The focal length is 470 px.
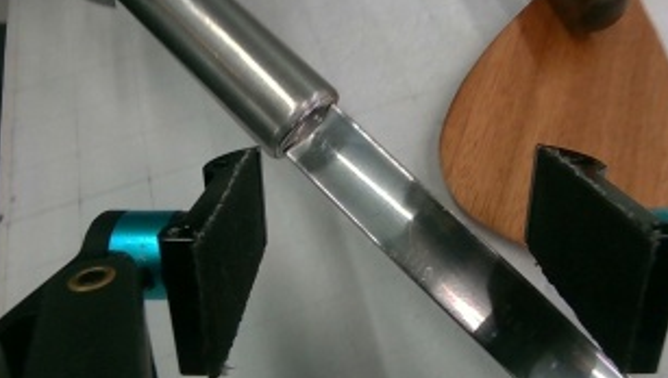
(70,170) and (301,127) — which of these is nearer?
(301,127)

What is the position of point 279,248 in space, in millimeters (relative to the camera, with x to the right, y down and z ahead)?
(-16, 18, 146)

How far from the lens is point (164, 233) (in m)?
0.068

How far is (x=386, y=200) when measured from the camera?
0.107 metres

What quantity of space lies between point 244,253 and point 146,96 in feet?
0.392

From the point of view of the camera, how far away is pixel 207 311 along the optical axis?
0.067m

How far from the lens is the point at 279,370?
0.130 m

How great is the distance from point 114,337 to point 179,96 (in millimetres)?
139

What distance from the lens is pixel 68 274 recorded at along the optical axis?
6.3 cm

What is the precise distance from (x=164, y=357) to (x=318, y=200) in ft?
0.205

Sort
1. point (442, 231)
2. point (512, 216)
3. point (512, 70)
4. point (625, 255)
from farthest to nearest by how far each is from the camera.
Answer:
point (512, 70)
point (512, 216)
point (442, 231)
point (625, 255)

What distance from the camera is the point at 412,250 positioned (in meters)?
0.104

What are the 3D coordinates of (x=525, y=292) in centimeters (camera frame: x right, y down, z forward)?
(3.4, 1.8, 8.3)

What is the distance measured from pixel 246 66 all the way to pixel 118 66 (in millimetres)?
103

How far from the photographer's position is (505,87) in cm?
15.5

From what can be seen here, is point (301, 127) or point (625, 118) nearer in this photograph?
point (301, 127)

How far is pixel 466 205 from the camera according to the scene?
0.455ft

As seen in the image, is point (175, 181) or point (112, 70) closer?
point (175, 181)

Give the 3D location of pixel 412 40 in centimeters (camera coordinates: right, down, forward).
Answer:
(3.1, -5.8, 18.1)

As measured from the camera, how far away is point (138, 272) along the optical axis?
0.065 metres

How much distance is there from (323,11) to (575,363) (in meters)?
0.158

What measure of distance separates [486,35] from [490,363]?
0.392 ft

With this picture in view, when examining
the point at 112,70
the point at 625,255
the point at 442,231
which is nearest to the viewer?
the point at 625,255
